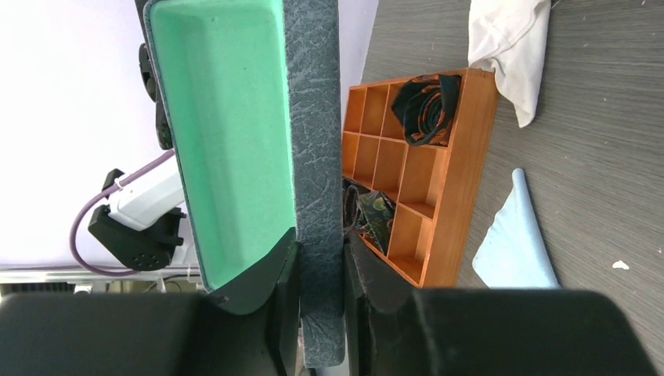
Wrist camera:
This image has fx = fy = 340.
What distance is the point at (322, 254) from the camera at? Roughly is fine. 0.11 m
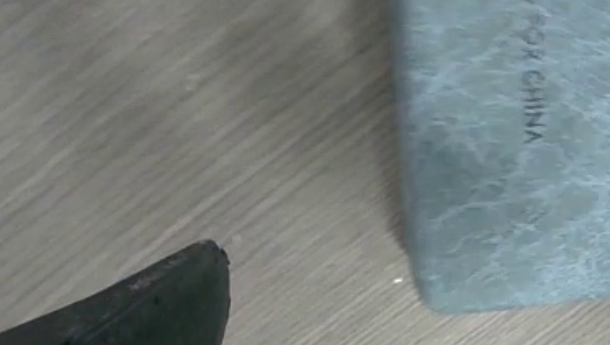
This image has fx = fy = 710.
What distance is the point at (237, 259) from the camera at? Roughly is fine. 0.22 m
